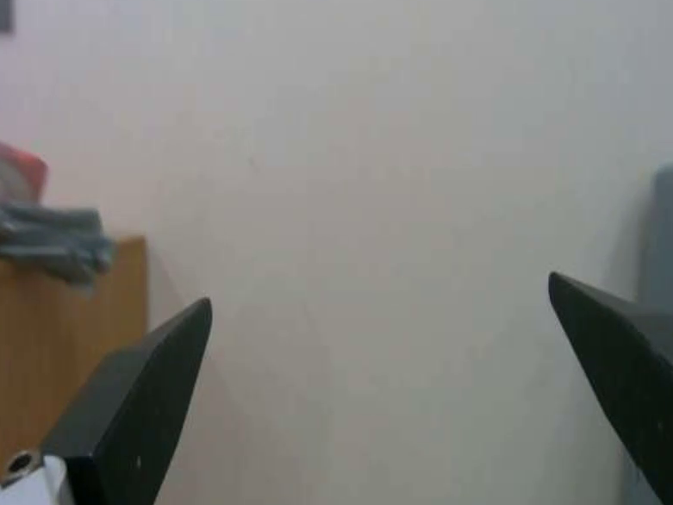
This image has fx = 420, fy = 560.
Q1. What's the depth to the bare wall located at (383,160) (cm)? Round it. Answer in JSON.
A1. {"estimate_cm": 69}

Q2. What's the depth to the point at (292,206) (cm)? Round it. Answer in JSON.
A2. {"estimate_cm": 70}

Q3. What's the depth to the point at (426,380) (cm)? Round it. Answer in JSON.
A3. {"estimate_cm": 72}

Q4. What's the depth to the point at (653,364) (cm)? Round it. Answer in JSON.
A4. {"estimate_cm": 8}

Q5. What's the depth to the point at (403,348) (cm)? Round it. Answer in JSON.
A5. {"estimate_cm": 72}

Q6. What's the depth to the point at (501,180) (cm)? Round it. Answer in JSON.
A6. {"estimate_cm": 69}

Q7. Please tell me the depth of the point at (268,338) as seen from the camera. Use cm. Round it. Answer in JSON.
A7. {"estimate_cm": 72}

